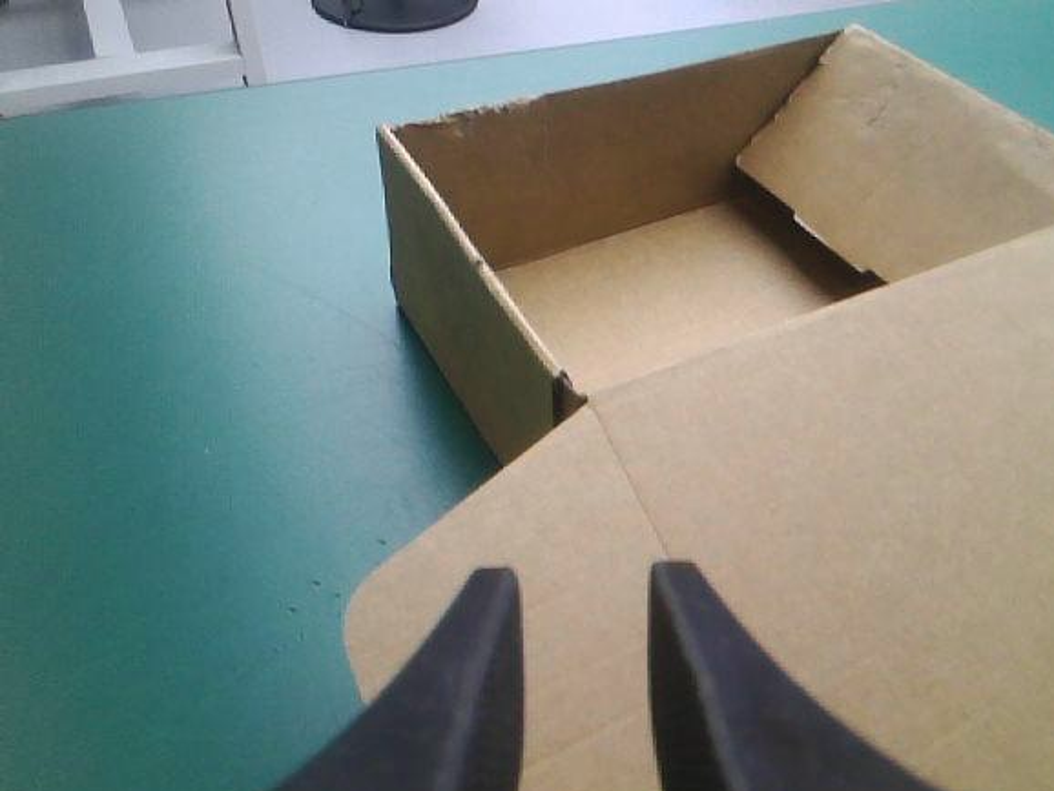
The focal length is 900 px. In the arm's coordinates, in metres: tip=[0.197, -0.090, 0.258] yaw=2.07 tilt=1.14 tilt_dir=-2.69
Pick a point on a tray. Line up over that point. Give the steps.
Tray: at (620, 294)
Going straight down, the gripper lands: below the picture
Gap right in the picture ≈ 0.044 m
Gap up in the picture ≈ 0.320 m
Picture right, in the arm's axes = (cos(yaw), sin(yaw)) = (cos(2.07), sin(2.07)) = (-0.479, 0.878)
Picture up, in the arm's axes = (-sin(yaw), cos(yaw)) = (-0.878, -0.479)
Move = gap right × picture right + gap up × picture up = 0.044 × (-0.479, 0.878) + 0.320 × (-0.878, -0.479) = (-0.302, -0.115) m
New position = tip + move = (0.197, -0.090) + (-0.302, -0.115) = (-0.105, -0.205) m
Distance to move = √((-0.302)² + (-0.115)²) = 0.323 m
Lined up before the move (within 0.02 m)? 0.323 ≥ 0.02, so no
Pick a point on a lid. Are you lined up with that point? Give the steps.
Lid: at (876, 474)
Going straight down, the gripper lands: below the picture
Gap right in the picture ≈ 0.095 m
Gap up in the picture ≈ 0.105 m
Picture right, in the arm's axes = (cos(yaw), sin(yaw)) = (cos(2.07), sin(2.07)) = (-0.479, 0.878)
Picture up, in the arm's axes = (-sin(yaw), cos(yaw)) = (-0.878, -0.479)
Move = gap right × picture right + gap up × picture up = 0.095 × (-0.479, 0.878) + 0.105 × (-0.878, -0.479) = (-0.138, 0.033) m
New position = tip + move = (0.197, -0.090) + (-0.138, 0.033) = (0.059, -0.057) m
Distance to move = √((-0.138)² + 0.033²) = 0.142 m
Lined up (within 0.02 m)? 0.142 ≥ 0.02, so no
